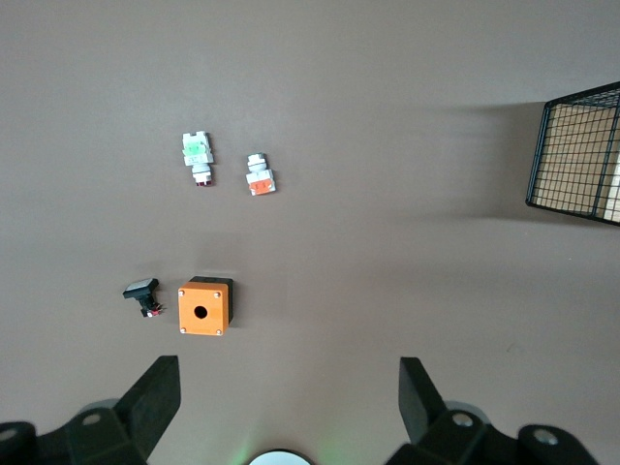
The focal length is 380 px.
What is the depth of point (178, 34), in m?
0.572
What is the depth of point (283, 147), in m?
0.598
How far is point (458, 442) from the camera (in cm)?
9.5
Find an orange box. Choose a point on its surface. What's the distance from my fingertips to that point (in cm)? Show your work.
Where the fingertips would meet: pixel (289, 378), depth ≈ 16.4 cm
Orange box: pixel (205, 297), depth ≈ 59.3 cm
Forward = object depth − fingertip depth = 59.3 − 16.4 = 42.9 cm
Right of the fingertips ≈ -15.9 cm
Down from the fingertips ≈ 3.4 cm
Straight-line distance = √(forward² + right² + down²) = √(42.9² + (-15.9)² + 3.4²) = 45.9 cm
